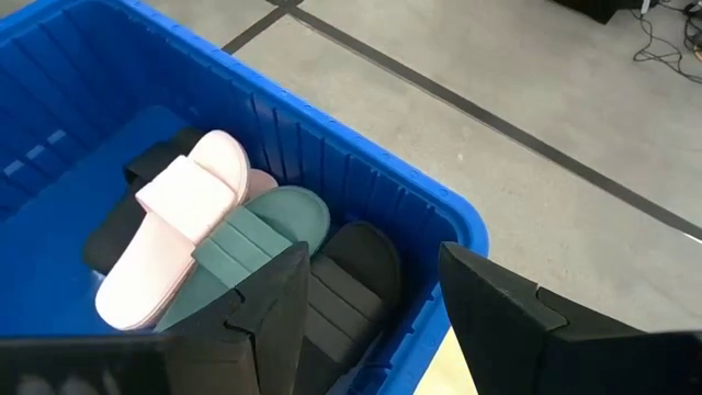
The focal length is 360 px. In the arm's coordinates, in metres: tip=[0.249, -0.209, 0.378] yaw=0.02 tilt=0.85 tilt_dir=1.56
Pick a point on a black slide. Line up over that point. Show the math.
Black slide: at (354, 285)
Spot straight below the gripper: (352, 342)
Offset right in the picture ~ 0.002 m
Offset up in the picture ~ 0.052 m
Picture right, in the arm's axes = (cos(yaw), sin(yaw)) = (cos(0.02), sin(0.02)) = (1.000, 0.020)
Picture up, in the arm's axes = (-sin(yaw), cos(yaw)) = (-0.020, 1.000)
Move = offset right * picture right + offset up * picture up = 0.002 * (1.000, 0.020) + 0.052 * (-0.020, 1.000) = (0.001, 0.052) m
Target = tip + move = (0.249, -0.209) + (0.001, 0.052) = (0.250, -0.157) m
Distance to move = sqrt(0.001**2 + 0.052**2) = 0.052 m
Lined up before the move (within 0.02 m)? 0.052 >= 0.02, so no
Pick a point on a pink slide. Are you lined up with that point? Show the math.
Pink slide: at (189, 198)
Spot straight below the gripper: (352, 342)
Offset right in the picture ~ -0.183 m
Offset up in the picture ~ 0.149 m
Picture right, in the arm's axes = (cos(yaw), sin(yaw)) = (cos(0.02), sin(0.02)) = (1.000, 0.020)
Picture up, in the arm's axes = (-sin(yaw), cos(yaw)) = (-0.020, 1.000)
Move = offset right * picture right + offset up * picture up = -0.183 * (1.000, 0.020) + 0.149 * (-0.020, 1.000) = (-0.186, 0.145) m
Target = tip + move = (0.249, -0.209) + (-0.186, 0.145) = (0.063, -0.064) m
Distance to move = sqrt((-0.186)**2 + 0.145**2) = 0.236 m
Lined up (within 0.02 m)? 0.236 >= 0.02, so no
